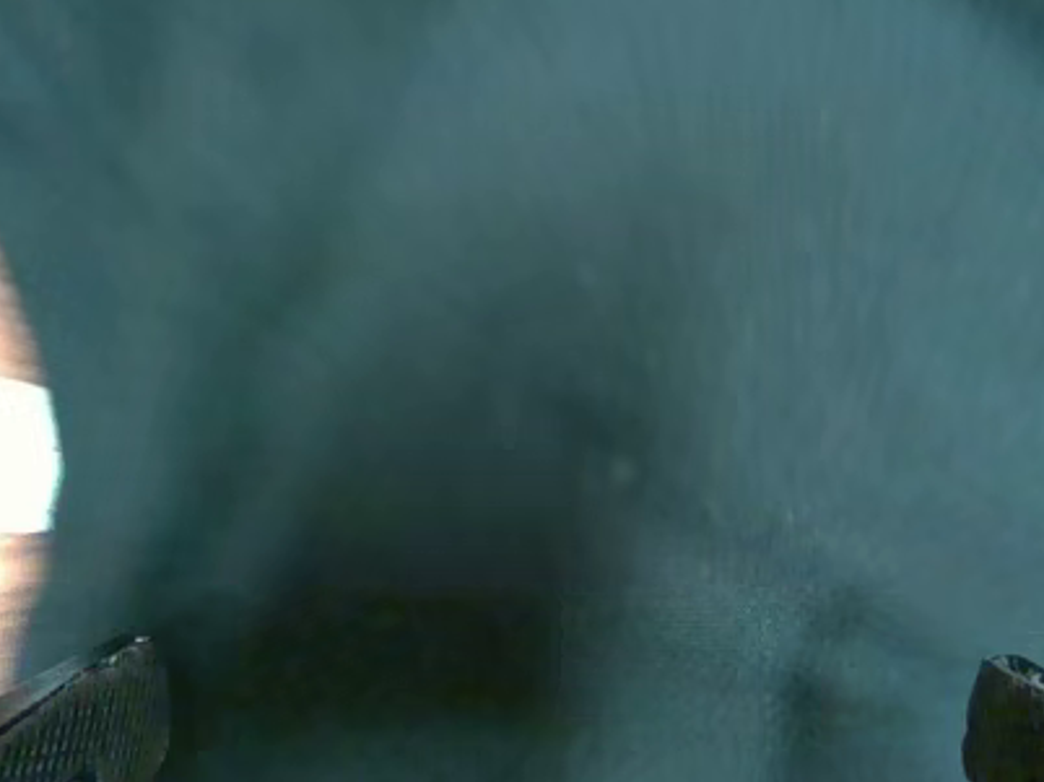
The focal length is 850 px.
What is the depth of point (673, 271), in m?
0.15
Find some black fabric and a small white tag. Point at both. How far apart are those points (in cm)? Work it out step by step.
Black fabric: at (712, 307), depth ≈ 15.2 cm
Small white tag: at (9, 435), depth ≈ 14.8 cm
Gap in the image plane ≈ 12.7 cm
Depth gap = 15.2 - 14.8 = 0.4 cm
Straight-line distance = √(gap in the image plane² + depth gap²) = √(12.7² + 0.4²) = 12.7 cm
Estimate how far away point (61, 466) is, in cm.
14.7
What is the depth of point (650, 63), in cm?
15.7
